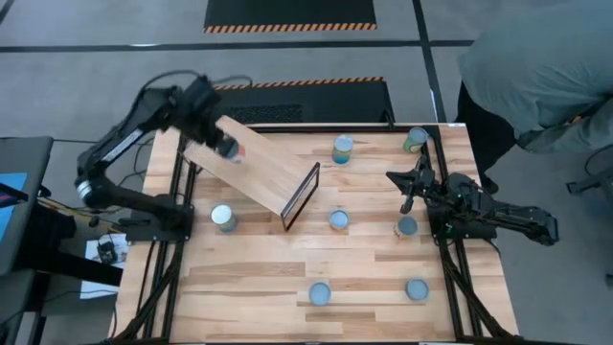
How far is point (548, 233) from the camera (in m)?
0.840
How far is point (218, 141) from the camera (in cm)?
76.5
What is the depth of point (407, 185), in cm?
87.0
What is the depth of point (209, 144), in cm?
80.9
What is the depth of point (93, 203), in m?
0.670
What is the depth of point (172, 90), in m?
0.674
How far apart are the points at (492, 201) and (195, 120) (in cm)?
82.0
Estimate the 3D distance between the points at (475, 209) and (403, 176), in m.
0.209
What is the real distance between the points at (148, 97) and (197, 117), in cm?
12.3
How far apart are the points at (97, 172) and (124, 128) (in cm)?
10.6
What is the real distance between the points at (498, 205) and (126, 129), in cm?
94.9
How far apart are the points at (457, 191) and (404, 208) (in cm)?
14.1
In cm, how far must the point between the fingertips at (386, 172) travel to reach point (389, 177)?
1.7
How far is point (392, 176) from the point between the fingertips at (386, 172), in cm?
2.3
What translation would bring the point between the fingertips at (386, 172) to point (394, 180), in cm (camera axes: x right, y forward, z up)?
1.9, -1.4, -2.3
